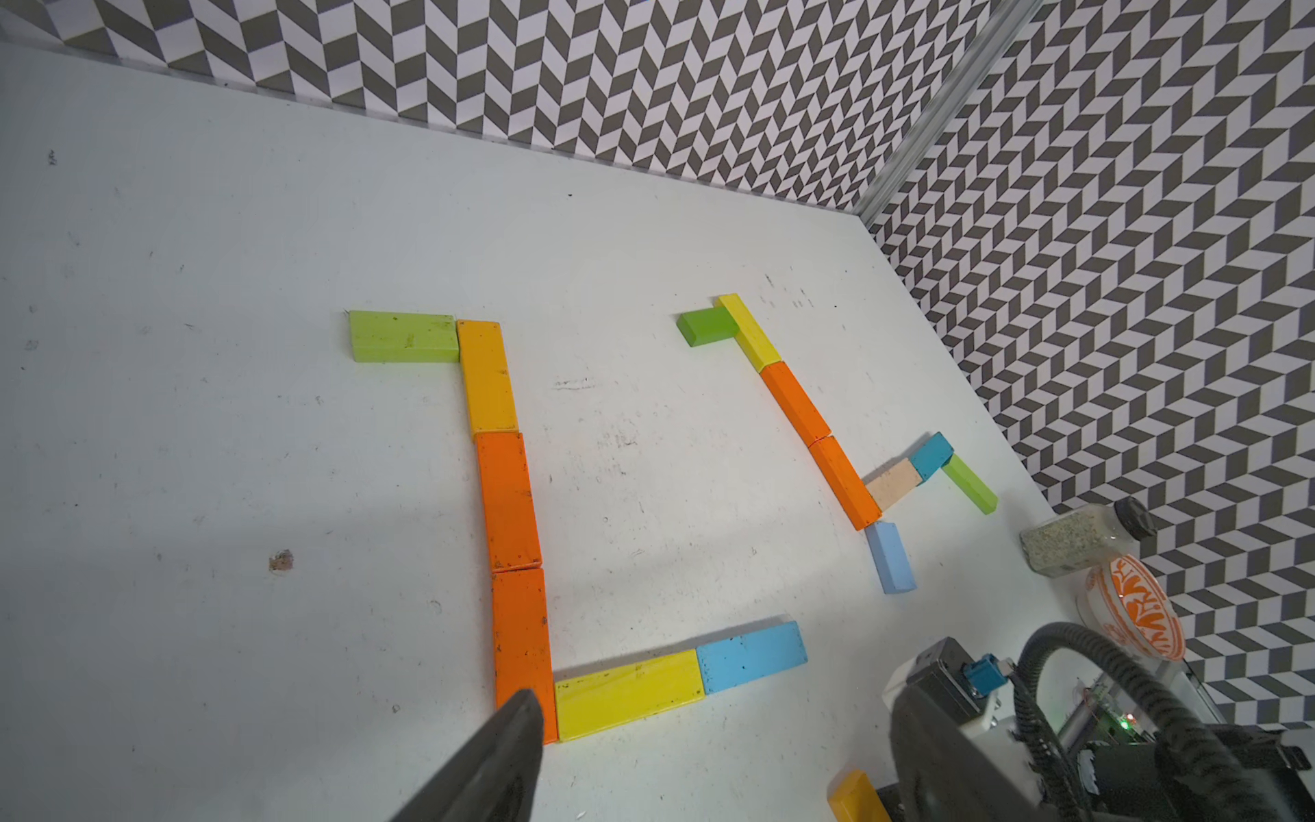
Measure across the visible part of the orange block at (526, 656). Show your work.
Real size ≈ 2.9 cm
Edge pixels: (495, 659), (550, 655)
Size in the image = √((550 - 495)² + (659 - 655)²) = 55 px
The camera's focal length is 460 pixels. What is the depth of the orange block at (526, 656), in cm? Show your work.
Distance = focal length · real size / size in the image = 460 · 2.9 / 55 = 24.3 cm
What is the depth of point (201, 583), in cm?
21.9
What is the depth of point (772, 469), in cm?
42.7
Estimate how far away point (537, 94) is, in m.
0.464
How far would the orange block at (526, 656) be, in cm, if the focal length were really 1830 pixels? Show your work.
Distance = focal length · real size / size in the image = 1830 · 2.9 / 55 = 96.5 cm
